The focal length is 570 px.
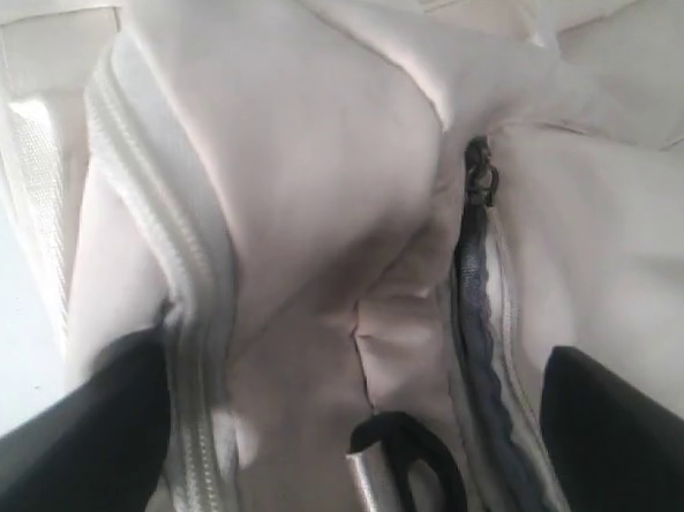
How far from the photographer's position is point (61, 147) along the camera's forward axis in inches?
6.52

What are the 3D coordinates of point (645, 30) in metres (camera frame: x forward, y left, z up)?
(0.268, -0.145, 0.107)

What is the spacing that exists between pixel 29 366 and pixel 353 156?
0.142m

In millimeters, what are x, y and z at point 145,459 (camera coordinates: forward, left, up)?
(108, 36, -38)

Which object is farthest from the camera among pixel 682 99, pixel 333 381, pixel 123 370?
pixel 682 99

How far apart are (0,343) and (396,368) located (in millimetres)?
137

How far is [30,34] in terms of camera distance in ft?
0.563

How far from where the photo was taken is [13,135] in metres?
0.169

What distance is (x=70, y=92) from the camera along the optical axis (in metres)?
0.167

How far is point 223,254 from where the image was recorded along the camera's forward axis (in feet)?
0.365

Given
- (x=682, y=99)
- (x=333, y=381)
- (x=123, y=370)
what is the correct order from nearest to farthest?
(x=123, y=370) < (x=333, y=381) < (x=682, y=99)

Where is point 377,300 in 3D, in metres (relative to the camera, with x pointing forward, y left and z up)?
(0.156, -0.010, -0.012)

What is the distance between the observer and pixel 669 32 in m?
0.271

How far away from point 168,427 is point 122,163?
5.4 centimetres

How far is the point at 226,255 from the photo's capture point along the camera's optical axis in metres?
0.112

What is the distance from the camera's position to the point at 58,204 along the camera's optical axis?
0.547ft

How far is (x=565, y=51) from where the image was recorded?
0.828 ft

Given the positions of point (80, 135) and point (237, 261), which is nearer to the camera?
point (237, 261)

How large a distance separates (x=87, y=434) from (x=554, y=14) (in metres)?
0.246

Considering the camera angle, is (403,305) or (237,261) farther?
(403,305)

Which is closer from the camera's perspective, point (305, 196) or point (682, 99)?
point (305, 196)

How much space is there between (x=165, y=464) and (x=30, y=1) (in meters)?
0.148
